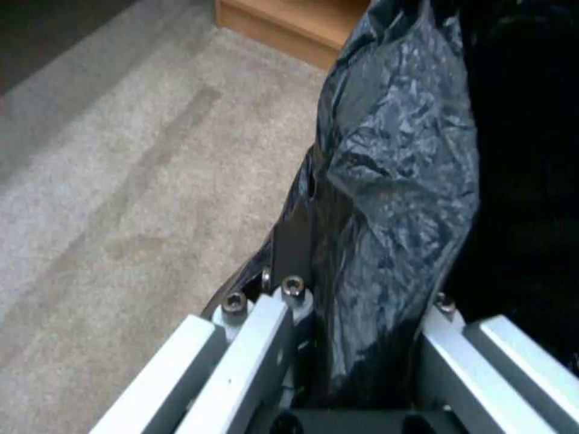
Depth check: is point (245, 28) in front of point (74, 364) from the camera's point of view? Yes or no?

no

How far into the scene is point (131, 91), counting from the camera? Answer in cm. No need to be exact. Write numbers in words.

sixty-two centimetres

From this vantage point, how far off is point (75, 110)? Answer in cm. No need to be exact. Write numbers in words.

fifty-seven centimetres

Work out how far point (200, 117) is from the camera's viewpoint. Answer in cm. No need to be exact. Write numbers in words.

sixty centimetres

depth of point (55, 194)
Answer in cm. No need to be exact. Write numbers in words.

forty-seven centimetres

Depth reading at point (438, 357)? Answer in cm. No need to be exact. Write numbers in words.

seven centimetres

